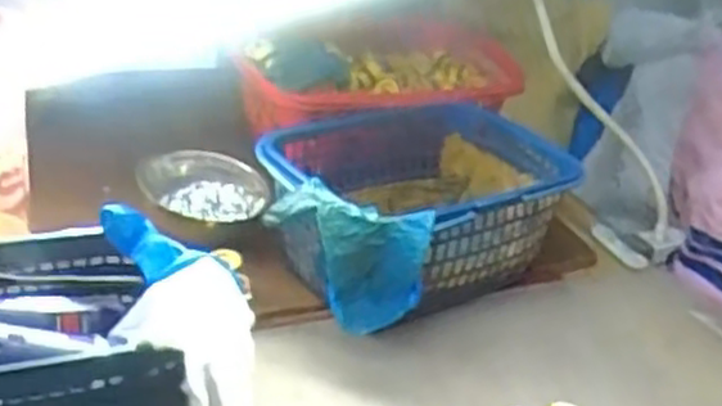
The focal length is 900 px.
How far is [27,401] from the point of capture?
1.650 feet

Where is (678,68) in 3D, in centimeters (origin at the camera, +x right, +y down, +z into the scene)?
(40.1, -16.9, 112.1)

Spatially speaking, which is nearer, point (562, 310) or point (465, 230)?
point (465, 230)

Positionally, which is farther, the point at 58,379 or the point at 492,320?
the point at 492,320

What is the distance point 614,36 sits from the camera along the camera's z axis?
4.073 feet

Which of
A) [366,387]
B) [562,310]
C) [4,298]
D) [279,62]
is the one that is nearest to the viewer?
[4,298]

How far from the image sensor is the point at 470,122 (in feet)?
2.742

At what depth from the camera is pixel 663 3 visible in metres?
1.247

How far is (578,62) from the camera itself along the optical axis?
1260 mm

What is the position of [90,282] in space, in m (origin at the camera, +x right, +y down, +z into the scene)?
(-0.178, 0.052, 0.604)

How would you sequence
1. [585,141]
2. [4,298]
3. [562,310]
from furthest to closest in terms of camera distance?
[585,141] → [562,310] → [4,298]

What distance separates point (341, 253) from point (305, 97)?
0.682 ft

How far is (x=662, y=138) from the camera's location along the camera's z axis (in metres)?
1.149

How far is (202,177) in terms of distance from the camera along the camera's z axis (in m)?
0.805

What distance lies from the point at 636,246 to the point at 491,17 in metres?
0.392

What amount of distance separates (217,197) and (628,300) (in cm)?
37.5

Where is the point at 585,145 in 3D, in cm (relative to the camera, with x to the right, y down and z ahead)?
(32.8, -8.4, 130.6)

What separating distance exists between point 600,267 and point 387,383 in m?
0.289

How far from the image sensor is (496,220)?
0.688 metres

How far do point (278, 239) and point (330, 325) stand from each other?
0.090 metres

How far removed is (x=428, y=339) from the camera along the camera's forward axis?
69.6 centimetres

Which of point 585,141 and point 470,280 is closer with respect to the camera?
point 470,280

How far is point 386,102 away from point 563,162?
0.180 meters
